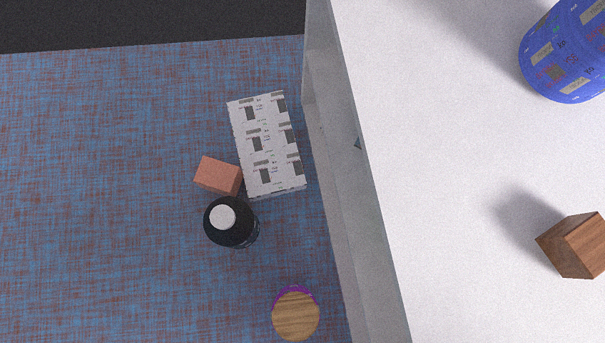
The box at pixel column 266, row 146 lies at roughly 64.8 centimetres from the camera.
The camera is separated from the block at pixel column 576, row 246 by 25.4 centimetres.
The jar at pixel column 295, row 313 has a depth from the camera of 50.0 centimetres.
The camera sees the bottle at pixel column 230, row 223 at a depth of 49.5 centimetres.
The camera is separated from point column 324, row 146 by 67.8 centimetres.
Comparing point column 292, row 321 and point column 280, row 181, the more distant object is point column 280, row 181.
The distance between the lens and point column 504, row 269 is 28.0 centimetres.
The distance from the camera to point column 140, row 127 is 69.1 centimetres.
